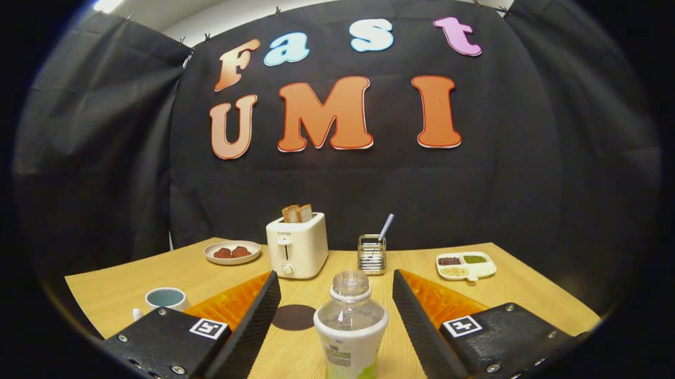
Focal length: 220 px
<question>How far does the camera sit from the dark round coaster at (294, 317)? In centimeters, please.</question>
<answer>33.8 cm from the camera.</answer>
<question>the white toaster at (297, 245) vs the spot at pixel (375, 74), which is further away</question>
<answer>The spot at pixel (375, 74), by depth.</answer>
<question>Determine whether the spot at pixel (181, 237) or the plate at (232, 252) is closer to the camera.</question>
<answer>The plate at (232, 252) is closest.</answer>
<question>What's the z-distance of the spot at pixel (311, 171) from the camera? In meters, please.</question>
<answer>I'd say 0.750 m.</answer>
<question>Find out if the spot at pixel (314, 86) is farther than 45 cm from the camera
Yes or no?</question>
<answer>yes</answer>
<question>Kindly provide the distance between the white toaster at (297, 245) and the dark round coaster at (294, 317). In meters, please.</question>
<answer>Somewhere around 0.211 m.</answer>
